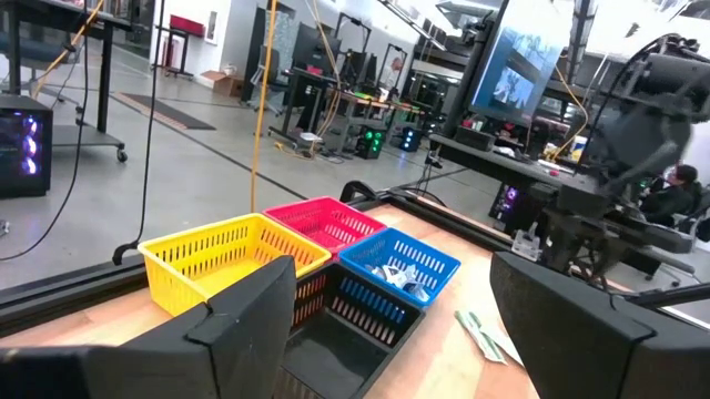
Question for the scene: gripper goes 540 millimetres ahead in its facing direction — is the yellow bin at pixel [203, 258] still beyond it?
no
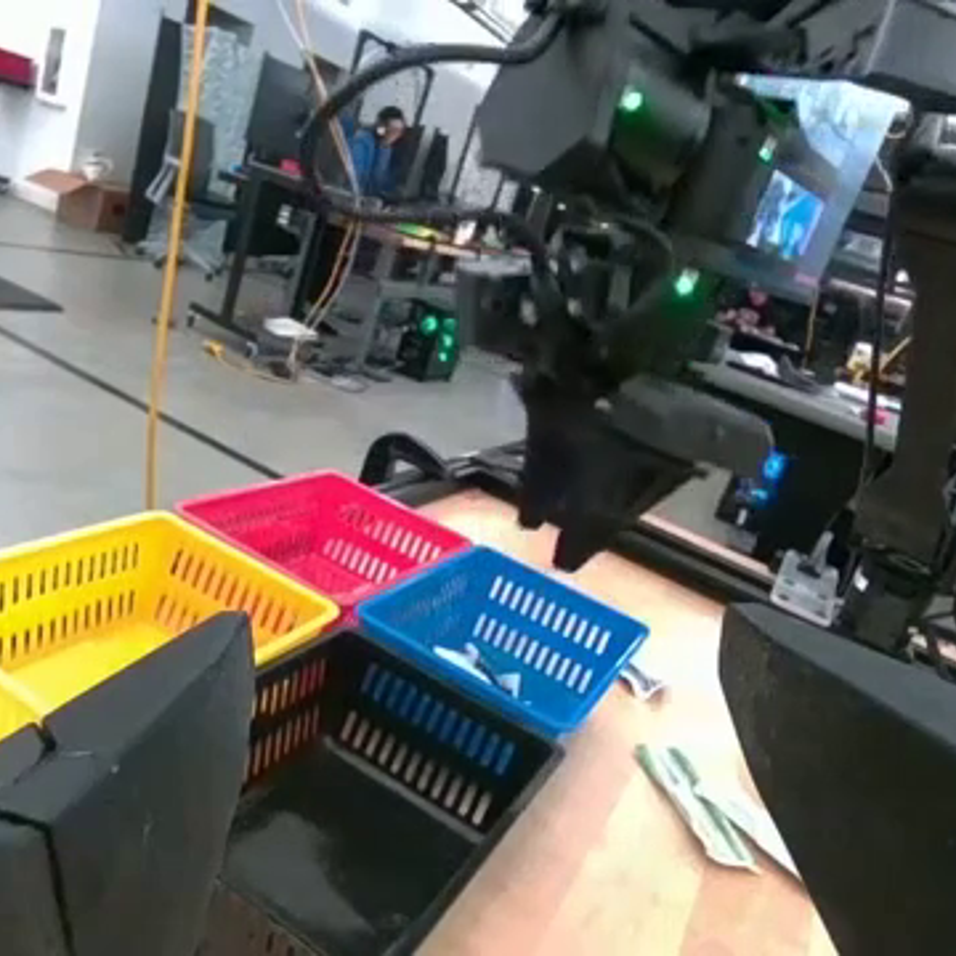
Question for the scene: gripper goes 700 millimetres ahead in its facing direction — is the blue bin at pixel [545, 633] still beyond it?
no
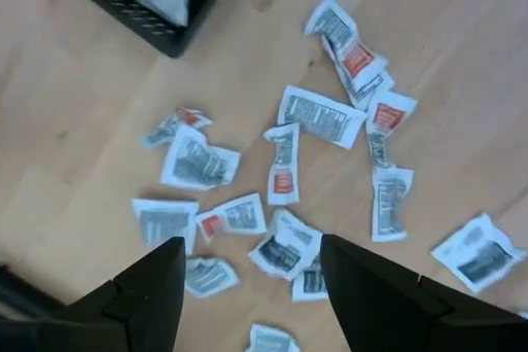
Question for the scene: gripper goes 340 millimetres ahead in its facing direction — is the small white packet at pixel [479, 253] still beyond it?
no
